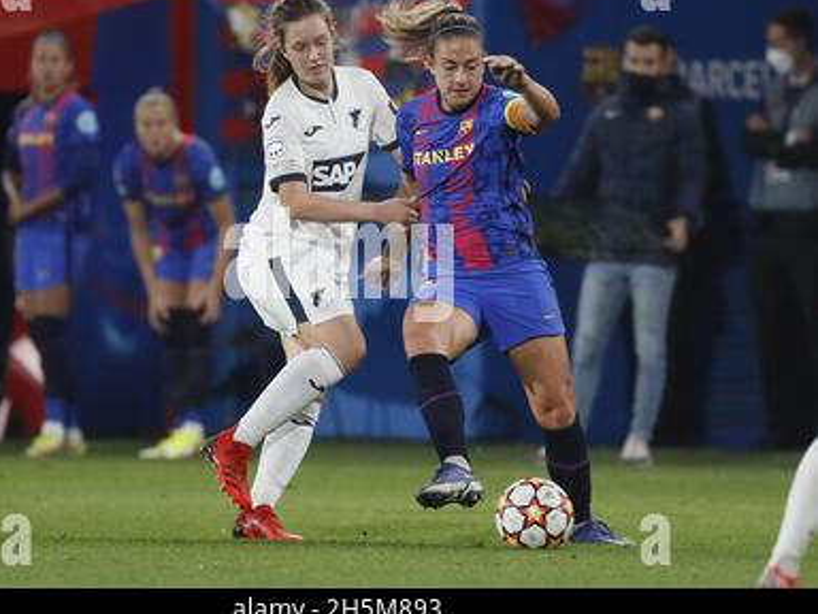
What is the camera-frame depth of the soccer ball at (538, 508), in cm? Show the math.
Edge pixels: (494, 514), (574, 514)
Actual span across the view: about 30.6 cm
Span in pixels = 574 - 494 = 80 px
Focal length: about 2600 px
Depth = focal length * actual span / span in pixels = 2600 * 30.6 / 80 = 994.5 cm
